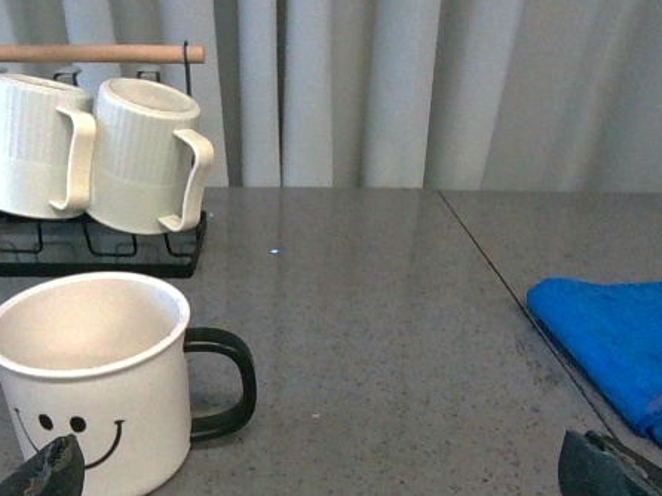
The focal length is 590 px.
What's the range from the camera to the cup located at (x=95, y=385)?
Approx. 24.6 cm
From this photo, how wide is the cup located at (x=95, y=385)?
Approx. 11.0 cm
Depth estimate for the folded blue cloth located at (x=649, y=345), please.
Approx. 37.9 cm
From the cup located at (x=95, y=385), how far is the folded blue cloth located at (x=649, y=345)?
Approx. 34.8 cm
